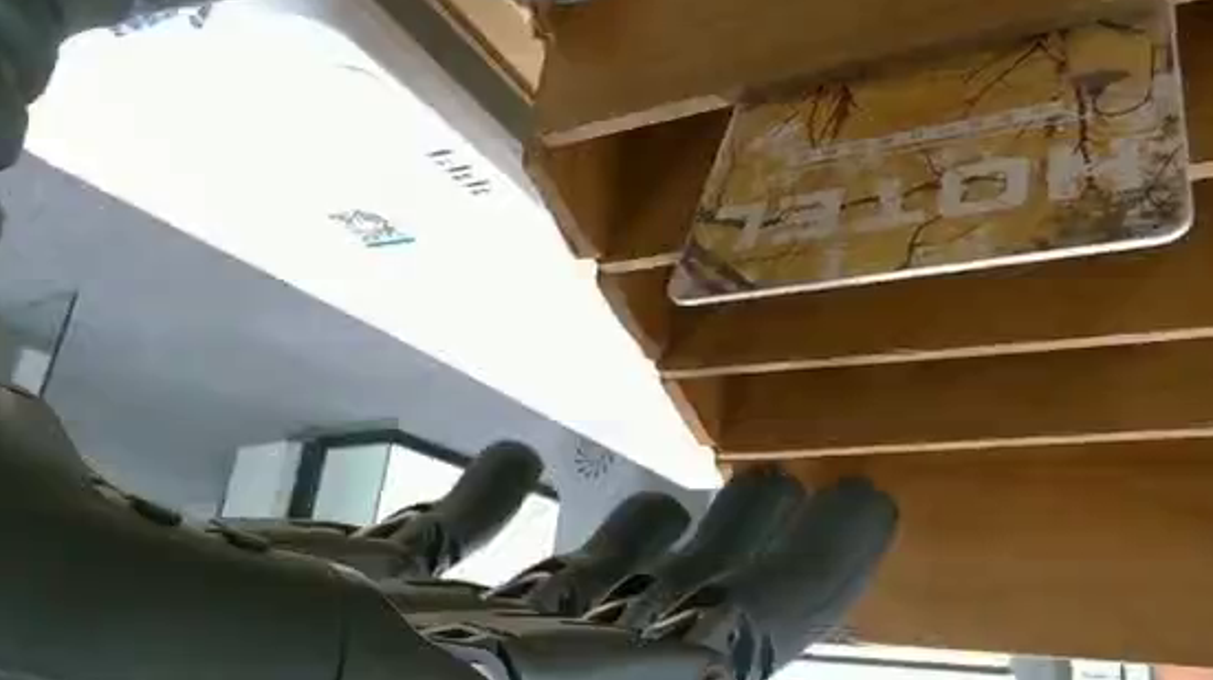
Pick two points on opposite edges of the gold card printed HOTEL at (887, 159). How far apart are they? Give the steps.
Real size ≈ 5.4 cm
Edge pixels: (706, 183), (1184, 120)
Size in the image = √((1184 − 706)² + (183 − 120)²) = 482 px
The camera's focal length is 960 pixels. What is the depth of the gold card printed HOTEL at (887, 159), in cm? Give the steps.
Depth = focal length × real size / size in the image = 960 × 5.4 / 482 = 10.8 cm
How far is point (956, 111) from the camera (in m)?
0.111
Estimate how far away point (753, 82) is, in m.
0.131
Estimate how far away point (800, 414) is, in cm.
18.9
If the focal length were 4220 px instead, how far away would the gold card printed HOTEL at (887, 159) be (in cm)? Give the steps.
Depth = focal length × real size / size in the image = 4220 × 5.4 / 482 = 47.3 cm
